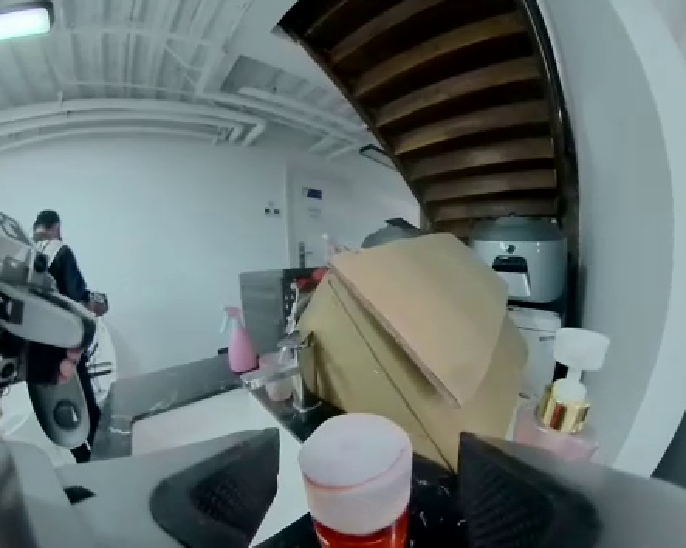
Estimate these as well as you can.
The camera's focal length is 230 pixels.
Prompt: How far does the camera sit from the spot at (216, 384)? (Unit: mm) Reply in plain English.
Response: 572 millimetres from the camera.

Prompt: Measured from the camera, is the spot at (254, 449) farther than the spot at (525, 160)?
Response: nope

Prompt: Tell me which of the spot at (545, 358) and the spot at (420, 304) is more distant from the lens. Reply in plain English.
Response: The spot at (545, 358) is further away.

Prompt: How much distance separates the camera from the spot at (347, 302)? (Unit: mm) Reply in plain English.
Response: Depth: 341 millimetres.

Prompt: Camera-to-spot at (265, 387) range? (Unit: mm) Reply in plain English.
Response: 551 millimetres from the camera.

